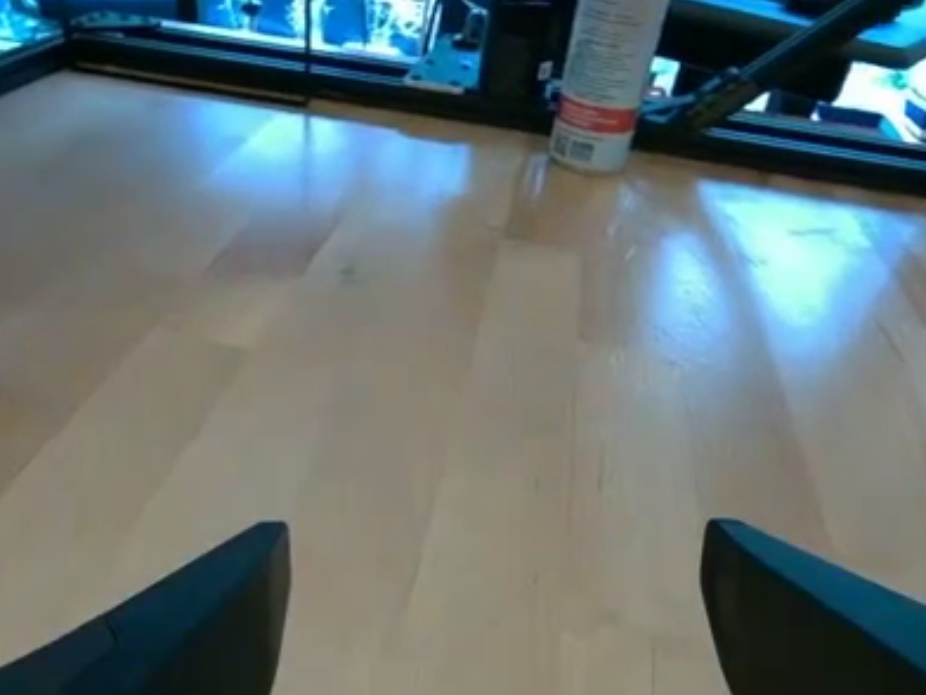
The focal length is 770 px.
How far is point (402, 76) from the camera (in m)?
0.637
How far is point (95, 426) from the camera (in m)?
0.286
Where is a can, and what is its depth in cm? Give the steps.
Location: (589, 147)
Opposite edges: (565, 65), (646, 83)
Size in the image = sqrt((646 - 565)^2 + (83 - 65)^2) = 83 px
Actual size: about 5.6 cm
Distance from the camera = focal length * actual size / size in the image = 770 * 5.6 / 83 = 52.0 cm
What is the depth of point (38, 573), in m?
0.231
